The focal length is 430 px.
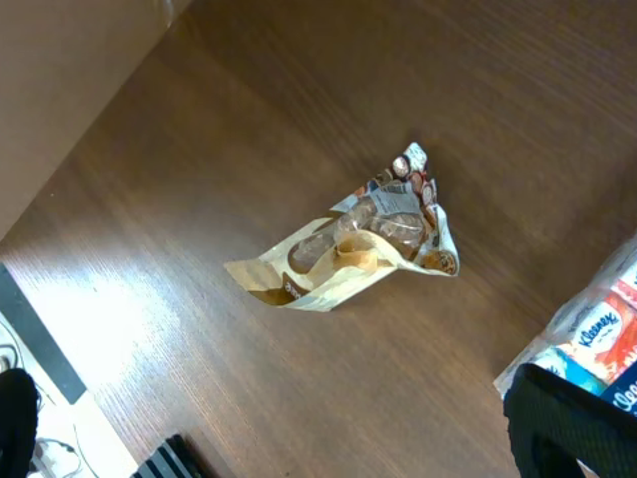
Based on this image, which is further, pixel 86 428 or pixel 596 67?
pixel 86 428

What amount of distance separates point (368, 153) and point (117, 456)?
155.3 centimetres

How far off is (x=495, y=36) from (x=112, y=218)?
0.457m

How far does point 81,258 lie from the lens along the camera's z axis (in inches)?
20.11

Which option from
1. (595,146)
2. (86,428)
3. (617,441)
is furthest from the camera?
(86,428)

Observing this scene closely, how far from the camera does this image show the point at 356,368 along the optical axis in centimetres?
40.7

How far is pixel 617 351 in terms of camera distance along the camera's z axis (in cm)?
30.4

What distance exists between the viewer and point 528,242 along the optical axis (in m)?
0.383

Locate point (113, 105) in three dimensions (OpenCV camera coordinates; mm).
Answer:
(-260, -169, 528)

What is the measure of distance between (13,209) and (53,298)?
5.16 inches

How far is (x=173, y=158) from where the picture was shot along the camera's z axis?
0.493 meters

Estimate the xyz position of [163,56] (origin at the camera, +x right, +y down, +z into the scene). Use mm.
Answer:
(-190, -224, 516)

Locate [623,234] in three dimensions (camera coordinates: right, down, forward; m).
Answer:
(0.248, -0.004, 0.365)

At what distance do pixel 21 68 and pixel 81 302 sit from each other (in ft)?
0.871

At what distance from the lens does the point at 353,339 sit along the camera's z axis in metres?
0.411

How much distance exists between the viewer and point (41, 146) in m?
0.500

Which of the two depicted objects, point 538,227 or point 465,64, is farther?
point 465,64

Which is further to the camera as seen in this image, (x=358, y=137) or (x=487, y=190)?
(x=358, y=137)

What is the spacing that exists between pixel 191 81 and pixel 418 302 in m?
0.357

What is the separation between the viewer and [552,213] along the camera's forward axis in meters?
0.381

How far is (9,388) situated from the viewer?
79mm

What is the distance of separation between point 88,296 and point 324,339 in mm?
296

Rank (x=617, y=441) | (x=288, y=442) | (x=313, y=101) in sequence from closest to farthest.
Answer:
(x=617, y=441) < (x=288, y=442) < (x=313, y=101)
